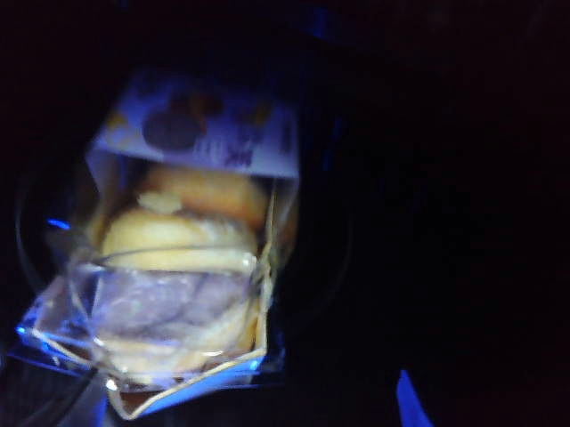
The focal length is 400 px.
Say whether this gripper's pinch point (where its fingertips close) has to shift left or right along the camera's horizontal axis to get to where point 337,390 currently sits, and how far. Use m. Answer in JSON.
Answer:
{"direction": "right", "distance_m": 0.027}

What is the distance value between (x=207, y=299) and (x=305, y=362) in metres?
0.071

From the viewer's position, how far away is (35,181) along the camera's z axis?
183 millimetres

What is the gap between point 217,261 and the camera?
116 millimetres

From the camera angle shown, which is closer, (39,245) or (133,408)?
(133,408)

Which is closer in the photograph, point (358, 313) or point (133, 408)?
point (133, 408)

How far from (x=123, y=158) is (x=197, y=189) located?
24 mm

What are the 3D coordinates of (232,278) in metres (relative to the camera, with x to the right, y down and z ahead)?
(-0.016, 0.019, 0.115)

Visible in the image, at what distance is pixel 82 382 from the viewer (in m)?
0.084

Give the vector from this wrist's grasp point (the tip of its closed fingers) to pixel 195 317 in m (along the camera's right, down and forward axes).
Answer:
(-0.016, -0.009, 0.012)

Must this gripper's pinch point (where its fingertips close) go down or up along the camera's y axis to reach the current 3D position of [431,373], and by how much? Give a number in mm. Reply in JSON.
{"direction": "down", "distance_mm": 32}

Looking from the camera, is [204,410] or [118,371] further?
[204,410]

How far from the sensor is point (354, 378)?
0.165m

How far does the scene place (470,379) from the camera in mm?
174

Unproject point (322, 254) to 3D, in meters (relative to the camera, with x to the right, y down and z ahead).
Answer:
(0.016, 0.021, 0.201)

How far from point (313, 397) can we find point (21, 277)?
0.121 meters

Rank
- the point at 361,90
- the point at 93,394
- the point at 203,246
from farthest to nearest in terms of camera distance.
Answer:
the point at 361,90 > the point at 203,246 > the point at 93,394

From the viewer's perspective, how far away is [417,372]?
0.172 meters

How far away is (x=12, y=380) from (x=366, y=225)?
16.7 centimetres

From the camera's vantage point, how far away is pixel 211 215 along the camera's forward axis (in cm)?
12.0

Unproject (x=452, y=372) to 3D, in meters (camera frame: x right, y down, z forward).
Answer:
(0.070, 0.069, 0.175)

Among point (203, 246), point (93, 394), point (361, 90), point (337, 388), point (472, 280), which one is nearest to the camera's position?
point (93, 394)

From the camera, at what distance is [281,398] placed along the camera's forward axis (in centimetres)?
15.3

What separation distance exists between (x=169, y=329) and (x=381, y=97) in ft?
0.830

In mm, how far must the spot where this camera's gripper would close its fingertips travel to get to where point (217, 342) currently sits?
16

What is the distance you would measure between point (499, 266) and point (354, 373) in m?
0.106

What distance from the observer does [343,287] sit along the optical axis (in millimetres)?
191
